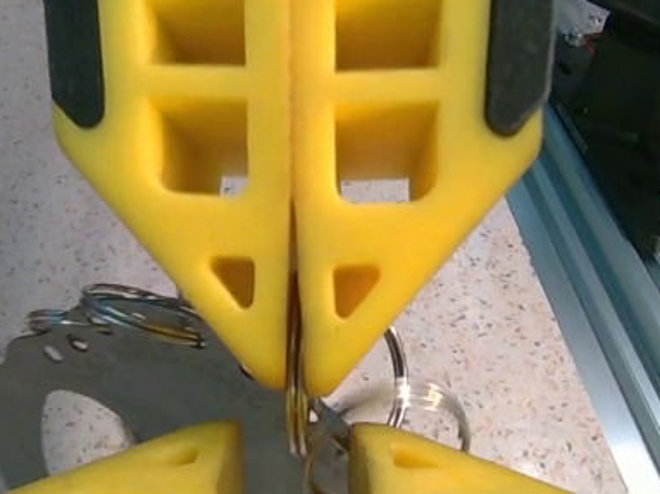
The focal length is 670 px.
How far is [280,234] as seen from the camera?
0.226 feet

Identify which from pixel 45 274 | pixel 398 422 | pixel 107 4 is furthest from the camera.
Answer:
pixel 45 274

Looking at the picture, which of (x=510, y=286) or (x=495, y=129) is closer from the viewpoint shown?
(x=495, y=129)

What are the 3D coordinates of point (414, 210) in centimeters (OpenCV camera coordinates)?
(0.8, -0.4, 6.9)

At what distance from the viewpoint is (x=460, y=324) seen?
1.016 ft

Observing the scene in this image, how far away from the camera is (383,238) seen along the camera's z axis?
2.73 inches

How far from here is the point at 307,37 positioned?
65 mm

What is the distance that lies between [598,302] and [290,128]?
29.6cm

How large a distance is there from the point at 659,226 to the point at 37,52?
40.5cm

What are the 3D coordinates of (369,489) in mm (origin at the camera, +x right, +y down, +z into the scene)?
(4, 26, 74)

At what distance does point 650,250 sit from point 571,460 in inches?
5.12

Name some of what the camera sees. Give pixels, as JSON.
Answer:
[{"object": "keyring", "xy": [297, 405]}]

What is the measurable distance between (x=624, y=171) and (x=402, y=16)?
1.125 feet

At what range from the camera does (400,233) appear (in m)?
0.07

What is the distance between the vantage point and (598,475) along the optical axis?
265 mm

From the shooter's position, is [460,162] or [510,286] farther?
[510,286]

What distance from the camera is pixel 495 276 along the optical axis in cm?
33.0

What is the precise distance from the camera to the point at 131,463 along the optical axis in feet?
0.25
